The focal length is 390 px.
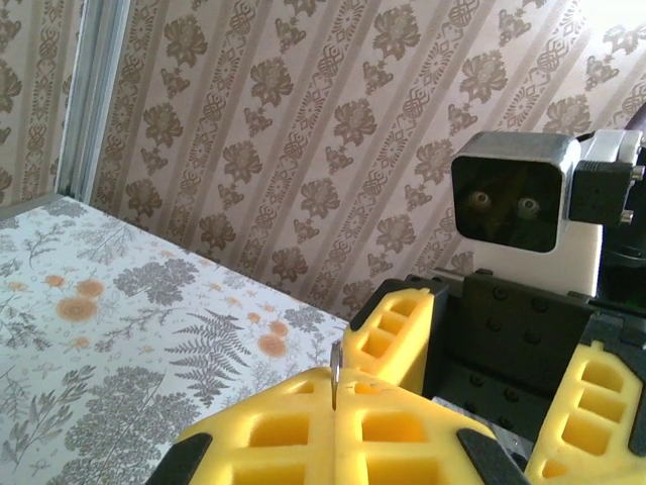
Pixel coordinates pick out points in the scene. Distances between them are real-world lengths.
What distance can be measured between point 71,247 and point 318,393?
576 millimetres

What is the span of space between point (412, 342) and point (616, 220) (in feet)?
0.285

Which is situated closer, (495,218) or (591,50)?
(495,218)

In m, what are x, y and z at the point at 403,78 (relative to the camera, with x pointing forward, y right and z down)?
(0.577, 0.113, -0.243)

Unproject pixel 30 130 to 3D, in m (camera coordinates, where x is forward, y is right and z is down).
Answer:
(0.561, -0.426, -0.162)

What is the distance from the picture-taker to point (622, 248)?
19.7 cm

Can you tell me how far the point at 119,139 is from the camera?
0.658m

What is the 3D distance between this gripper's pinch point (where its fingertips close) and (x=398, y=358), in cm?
5.7

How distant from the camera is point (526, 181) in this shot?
0.472ft

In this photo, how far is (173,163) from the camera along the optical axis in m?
0.663

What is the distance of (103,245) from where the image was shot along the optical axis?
22.37 inches

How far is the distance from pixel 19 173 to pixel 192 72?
0.969 ft

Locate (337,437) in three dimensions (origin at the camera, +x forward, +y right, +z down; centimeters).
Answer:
(6.3, 0.2, 3.1)

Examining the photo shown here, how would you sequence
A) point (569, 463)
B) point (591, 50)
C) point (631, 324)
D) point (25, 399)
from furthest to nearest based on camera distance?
point (591, 50), point (25, 399), point (631, 324), point (569, 463)

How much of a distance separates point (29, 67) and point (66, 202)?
0.198 m

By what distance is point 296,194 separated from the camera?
25.99 inches

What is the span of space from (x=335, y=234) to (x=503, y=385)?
20.35 inches

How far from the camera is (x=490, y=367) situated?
0.178 meters

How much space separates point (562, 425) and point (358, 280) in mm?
597

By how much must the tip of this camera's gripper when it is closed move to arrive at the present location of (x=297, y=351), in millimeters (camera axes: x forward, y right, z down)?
(456, -43, 116)

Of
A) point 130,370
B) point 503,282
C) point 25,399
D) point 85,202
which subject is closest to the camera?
point 503,282

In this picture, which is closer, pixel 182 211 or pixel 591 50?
pixel 591 50

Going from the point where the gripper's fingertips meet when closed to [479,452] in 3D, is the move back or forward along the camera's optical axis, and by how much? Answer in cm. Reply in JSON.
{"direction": "back", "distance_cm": 3.6}

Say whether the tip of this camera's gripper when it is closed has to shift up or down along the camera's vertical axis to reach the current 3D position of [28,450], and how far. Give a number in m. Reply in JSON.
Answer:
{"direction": "down", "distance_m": 0.130}

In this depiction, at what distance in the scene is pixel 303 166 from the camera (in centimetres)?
64.1

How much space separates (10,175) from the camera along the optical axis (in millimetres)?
559

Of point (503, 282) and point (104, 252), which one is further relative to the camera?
point (104, 252)
